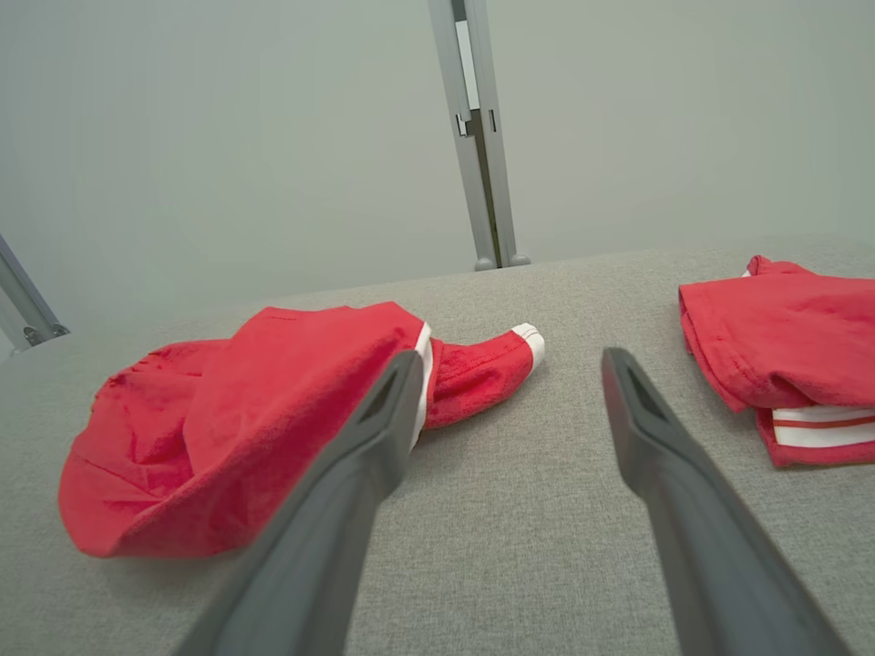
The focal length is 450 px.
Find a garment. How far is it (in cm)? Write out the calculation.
Position in the image: (218, 415)
Edges: (64, 523), (423, 322)
Size in pixels = √((423 − 64)² + (523 − 322)²) = 411 px
Physical size ≈ 20.1 cm
Distance = focal length × physical size ÷ size in pixels = 450 × 20.1 ÷ 411 = 22.0 cm
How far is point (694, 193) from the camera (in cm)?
81.2
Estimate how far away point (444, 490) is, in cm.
24.7
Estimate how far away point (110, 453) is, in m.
0.240
